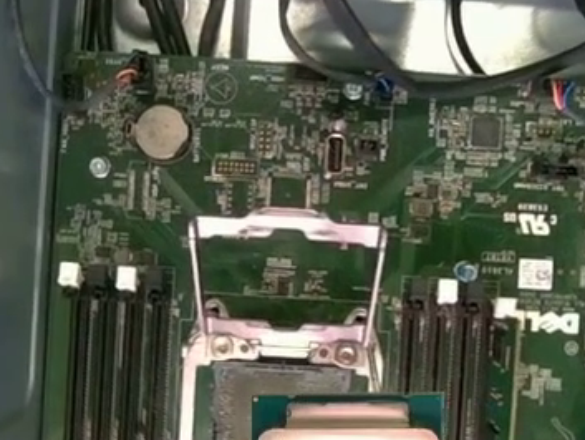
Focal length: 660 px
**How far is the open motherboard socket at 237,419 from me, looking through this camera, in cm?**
24.9

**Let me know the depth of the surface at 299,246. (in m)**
0.252

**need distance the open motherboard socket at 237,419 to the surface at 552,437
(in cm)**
12.2

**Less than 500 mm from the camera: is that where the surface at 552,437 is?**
yes

